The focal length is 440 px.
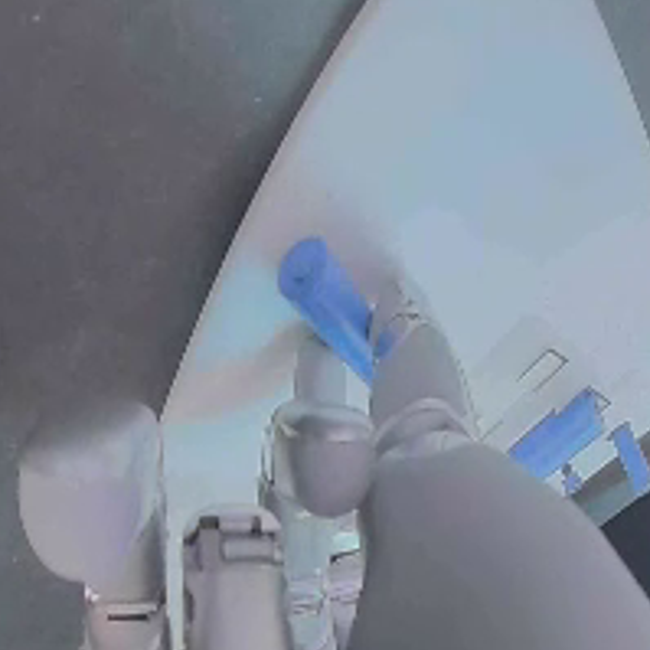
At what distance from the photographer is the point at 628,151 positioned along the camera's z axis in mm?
118

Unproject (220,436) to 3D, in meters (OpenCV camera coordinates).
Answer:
(-0.038, 0.030, 0.154)

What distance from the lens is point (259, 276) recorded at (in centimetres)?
11.7

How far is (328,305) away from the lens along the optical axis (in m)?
0.114

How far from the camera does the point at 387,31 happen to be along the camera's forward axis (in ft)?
0.282

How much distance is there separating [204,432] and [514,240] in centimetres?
11.4

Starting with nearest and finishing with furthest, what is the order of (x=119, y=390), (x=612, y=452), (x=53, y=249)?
(x=53, y=249)
(x=119, y=390)
(x=612, y=452)

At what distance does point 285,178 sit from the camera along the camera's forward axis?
0.101 metres

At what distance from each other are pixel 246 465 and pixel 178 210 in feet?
0.308

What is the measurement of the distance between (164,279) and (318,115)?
0.050 m

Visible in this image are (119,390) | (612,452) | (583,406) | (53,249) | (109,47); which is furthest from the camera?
(612,452)

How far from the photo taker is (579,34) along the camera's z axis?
0.092 m

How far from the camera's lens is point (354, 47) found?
0.087 m

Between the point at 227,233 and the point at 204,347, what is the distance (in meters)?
0.029

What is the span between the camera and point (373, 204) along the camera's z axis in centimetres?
11.2

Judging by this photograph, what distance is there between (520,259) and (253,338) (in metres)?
0.088

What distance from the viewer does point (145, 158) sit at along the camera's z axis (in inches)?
3.67

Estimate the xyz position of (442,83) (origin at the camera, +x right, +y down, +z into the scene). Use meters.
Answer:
(0.024, -0.045, 0.096)

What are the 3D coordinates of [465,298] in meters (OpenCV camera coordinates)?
(0.046, -0.008, 0.143)

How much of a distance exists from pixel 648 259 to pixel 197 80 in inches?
6.86

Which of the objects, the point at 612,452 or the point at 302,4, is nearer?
the point at 302,4

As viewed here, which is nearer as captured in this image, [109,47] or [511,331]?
[109,47]

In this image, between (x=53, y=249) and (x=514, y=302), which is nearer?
(x=53, y=249)
